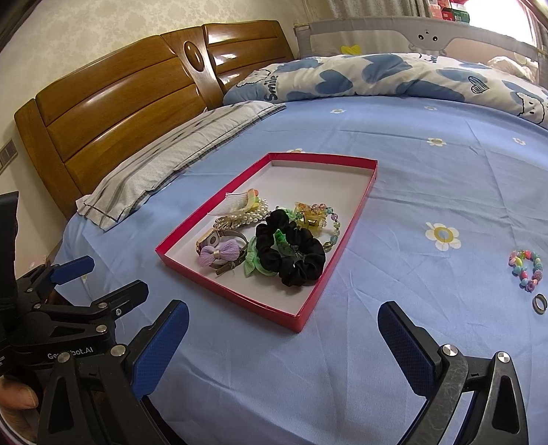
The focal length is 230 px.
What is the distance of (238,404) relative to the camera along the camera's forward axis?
13.1 centimetres

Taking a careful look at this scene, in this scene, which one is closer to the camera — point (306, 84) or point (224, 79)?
point (306, 84)

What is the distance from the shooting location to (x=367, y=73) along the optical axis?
691 mm

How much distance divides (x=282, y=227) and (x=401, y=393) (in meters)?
0.185

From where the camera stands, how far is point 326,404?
0.391 feet

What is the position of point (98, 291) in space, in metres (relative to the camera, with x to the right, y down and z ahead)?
(-0.287, 0.106, 0.278)

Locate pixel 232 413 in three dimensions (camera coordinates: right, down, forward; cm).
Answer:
(-3.3, 14.3, 12.6)

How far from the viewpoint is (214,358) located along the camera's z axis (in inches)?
6.63

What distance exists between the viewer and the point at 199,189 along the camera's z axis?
17.65 inches

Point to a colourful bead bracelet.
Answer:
(527, 269)

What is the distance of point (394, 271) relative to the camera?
7.73 inches

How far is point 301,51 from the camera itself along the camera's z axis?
1406 mm

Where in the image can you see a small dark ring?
[540, 303]

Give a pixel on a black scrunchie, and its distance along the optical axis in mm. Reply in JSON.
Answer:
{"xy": [290, 250], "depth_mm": 232}

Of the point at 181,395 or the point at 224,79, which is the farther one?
the point at 224,79

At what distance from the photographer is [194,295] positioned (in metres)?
0.230

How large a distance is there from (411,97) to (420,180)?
617 mm

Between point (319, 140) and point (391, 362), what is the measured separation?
1.521 feet

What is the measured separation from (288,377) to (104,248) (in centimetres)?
42.3
